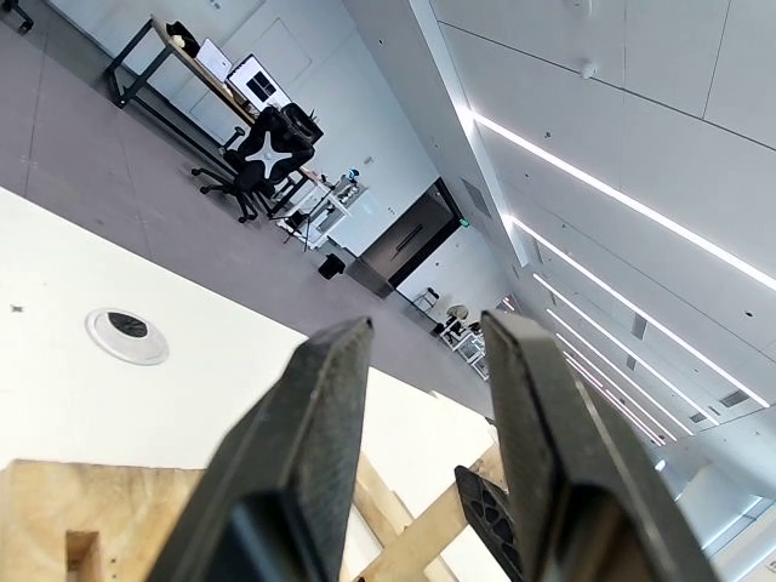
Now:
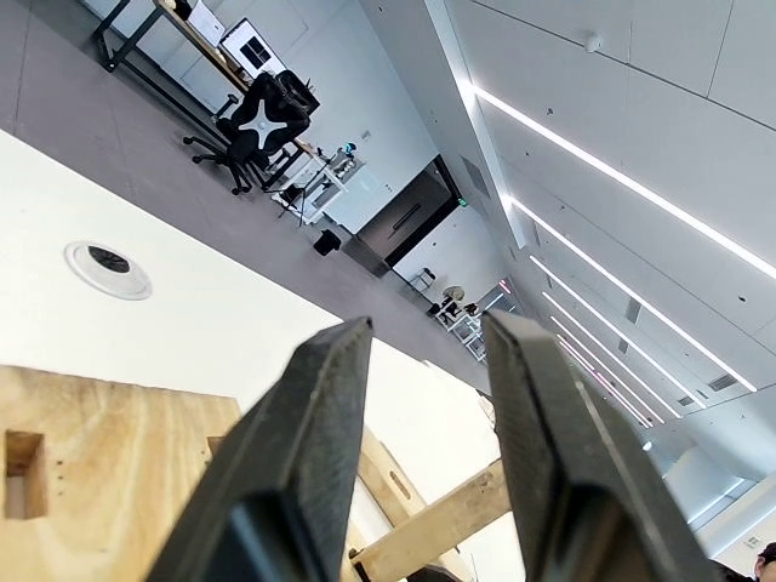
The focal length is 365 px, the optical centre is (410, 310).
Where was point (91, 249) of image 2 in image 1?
[111, 315]
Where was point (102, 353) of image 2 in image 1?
[123, 426]
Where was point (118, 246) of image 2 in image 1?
[136, 309]
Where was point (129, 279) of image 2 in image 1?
[147, 343]
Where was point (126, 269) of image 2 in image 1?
[144, 333]
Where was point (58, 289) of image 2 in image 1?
[81, 363]
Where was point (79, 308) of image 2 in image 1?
[101, 381]
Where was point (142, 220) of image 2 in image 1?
[158, 277]
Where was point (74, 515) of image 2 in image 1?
out of view
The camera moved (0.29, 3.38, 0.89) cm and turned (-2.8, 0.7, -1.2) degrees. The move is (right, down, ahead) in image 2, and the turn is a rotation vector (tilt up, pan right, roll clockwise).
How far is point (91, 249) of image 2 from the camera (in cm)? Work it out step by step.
Match in image 1: (111, 315)
Lens distortion: small
Without the rotation = (111, 315) rotated by (2.8, -0.7, 1.2) degrees = (103, 291)
Parallax in y = 291 − 249 = 42 px
Pixels from centre = 291 − 310 = -19 px
Depth = (focal length × move down − pixels from centre × move ahead) ÷ parallax = (365 × 3.38 − (-19) × 0.89) ÷ 42 = (1233.7 − (-16.91)) ÷ 42 = 1250.61 ÷ 42 = 29.8 cm
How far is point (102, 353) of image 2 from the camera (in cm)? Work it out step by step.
Match in image 1: (123, 426)
Lens distortion: small
Without the rotation = (123, 426) rotated by (2.8, -0.7, 1.2) degrees = (118, 402)
Parallax in y = 402 − 353 = 49 px
Pixels from centre = 402 − 310 = 92 px
Depth = (focal length × move down − pixels from centre × move ahead) ÷ parallax = (365 × 3.38 − 92 × 0.89) ÷ 49 = (1233.7 − 81.88) ÷ 49 = 1151.82 ÷ 49 = 23.5 cm
